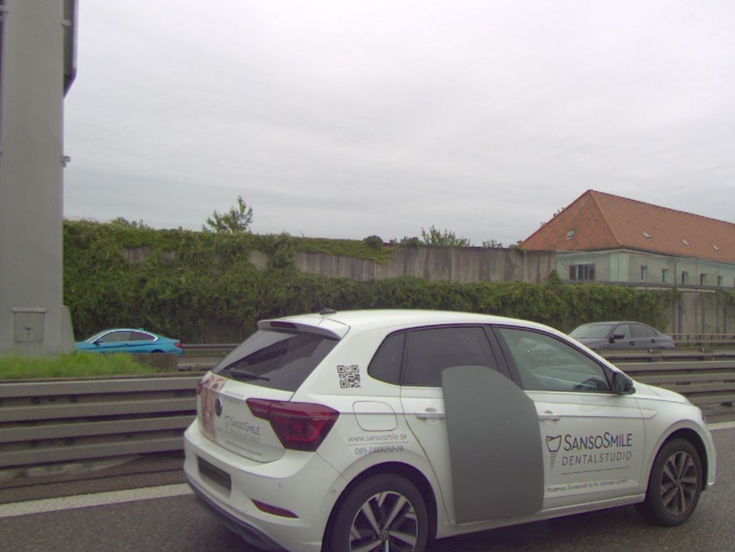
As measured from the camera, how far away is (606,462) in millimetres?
6483

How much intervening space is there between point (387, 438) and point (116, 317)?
1.49 meters

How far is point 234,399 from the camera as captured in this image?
3088mm

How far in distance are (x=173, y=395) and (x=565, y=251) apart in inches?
2051

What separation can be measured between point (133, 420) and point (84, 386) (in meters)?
0.25

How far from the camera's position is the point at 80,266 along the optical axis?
3284 cm

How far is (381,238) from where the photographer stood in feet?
130

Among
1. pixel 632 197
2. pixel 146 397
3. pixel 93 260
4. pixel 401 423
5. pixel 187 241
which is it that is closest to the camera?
pixel 146 397

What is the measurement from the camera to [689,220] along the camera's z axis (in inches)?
2563

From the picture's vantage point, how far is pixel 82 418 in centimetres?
269

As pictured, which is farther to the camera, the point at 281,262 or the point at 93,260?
the point at 281,262

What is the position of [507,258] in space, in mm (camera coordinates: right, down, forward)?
(8750, -997, 42517)

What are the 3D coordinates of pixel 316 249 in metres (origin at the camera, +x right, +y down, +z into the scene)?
(-2.95, -1.46, 38.33)

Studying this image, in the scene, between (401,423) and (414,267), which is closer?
(401,423)

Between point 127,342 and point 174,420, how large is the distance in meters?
0.40

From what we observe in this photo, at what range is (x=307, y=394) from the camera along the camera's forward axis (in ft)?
11.0

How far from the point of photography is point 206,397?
3.01 meters

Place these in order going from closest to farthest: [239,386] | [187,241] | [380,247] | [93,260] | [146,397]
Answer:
[146,397], [239,386], [93,260], [187,241], [380,247]

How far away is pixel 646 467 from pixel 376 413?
3.86 m

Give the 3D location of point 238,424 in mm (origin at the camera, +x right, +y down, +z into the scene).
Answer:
(-605, 662, 3047)

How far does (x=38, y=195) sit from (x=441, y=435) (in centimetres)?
576

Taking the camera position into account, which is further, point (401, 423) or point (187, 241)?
point (187, 241)

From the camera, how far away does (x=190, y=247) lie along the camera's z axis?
3549 centimetres
